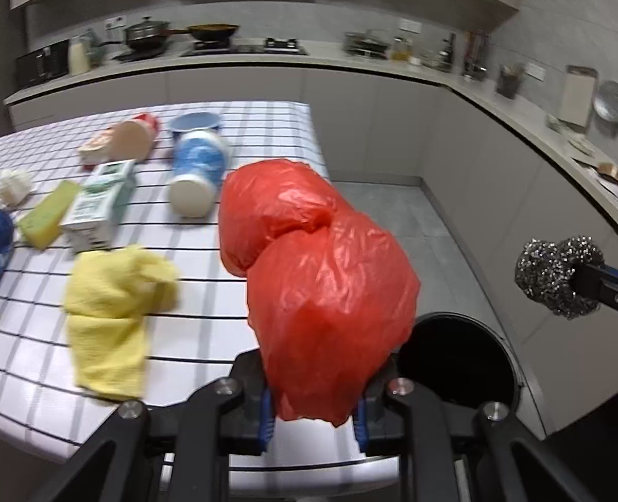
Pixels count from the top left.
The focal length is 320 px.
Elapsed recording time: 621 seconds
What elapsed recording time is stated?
621 seconds
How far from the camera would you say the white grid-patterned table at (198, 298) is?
around 24 centimetres
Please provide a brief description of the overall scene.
The photo shows a kitchen with grey cabinets along a curved counter that holds cookware and other items. In the foreground, a gripper is at a red plastic bag in front of a table with a white and dark checked covering, on which a yellow cloth, a carton and several containers rest. A second tool holding a silvery, scrubber-like mass is visible at the right edge.
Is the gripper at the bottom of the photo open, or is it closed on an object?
Closed on an object
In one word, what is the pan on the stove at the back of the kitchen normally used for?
Cooking
